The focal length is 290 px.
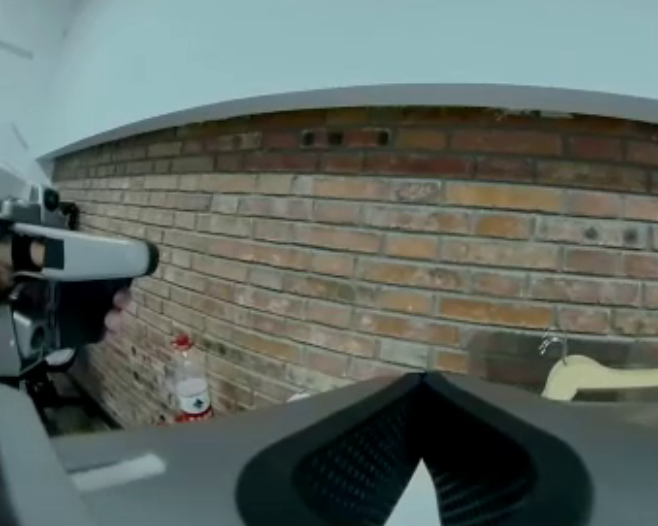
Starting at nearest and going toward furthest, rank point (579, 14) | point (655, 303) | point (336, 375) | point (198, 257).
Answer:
1. point (579, 14)
2. point (655, 303)
3. point (336, 375)
4. point (198, 257)

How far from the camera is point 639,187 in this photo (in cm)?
33.8

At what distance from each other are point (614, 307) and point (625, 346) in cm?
9.0

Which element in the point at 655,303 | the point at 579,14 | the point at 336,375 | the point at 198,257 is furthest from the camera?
the point at 198,257

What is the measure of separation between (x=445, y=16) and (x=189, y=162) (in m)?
0.852

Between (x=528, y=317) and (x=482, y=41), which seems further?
(x=528, y=317)

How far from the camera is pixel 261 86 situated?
0.590 meters

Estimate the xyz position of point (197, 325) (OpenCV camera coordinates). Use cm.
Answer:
(-41.7, 19.4, 94.9)

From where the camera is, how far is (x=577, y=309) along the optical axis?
0.427 metres

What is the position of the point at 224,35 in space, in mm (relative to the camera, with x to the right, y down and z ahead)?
(-312, -565, 659)

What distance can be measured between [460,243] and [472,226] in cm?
4.3

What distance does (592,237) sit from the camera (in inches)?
15.78

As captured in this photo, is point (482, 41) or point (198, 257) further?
point (198, 257)

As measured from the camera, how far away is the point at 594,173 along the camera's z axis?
0.385 meters

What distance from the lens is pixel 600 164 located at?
0.376 meters

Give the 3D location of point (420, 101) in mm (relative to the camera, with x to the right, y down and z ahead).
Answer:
(160, -312, 495)

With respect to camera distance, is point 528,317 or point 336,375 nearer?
point 528,317

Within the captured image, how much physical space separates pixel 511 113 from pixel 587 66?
18.6cm

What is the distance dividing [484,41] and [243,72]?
52.5 centimetres

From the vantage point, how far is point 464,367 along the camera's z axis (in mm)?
550

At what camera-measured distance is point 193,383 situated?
2.624ft

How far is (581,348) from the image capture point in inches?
16.76

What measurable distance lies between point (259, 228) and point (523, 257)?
638mm
